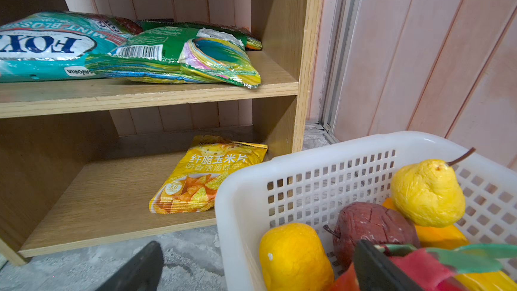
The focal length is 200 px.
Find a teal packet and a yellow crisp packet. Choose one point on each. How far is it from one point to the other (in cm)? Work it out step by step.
Teal packet: at (41, 47), depth ≈ 17.1 cm
Yellow crisp packet: at (215, 156), depth ≈ 30.3 cm
Difference in the image plane ≈ 15.8 cm
Depth difference = 30.3 - 17.1 = 13.2 cm
Distance = √(difference in the image plane² + depth difference²) = √(15.8² + 13.2²) = 20.6 cm
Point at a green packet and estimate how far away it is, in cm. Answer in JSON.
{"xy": [169, 55], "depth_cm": 16.3}
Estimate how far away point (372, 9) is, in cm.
37.9
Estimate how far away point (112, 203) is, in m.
0.26
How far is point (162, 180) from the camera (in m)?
0.29
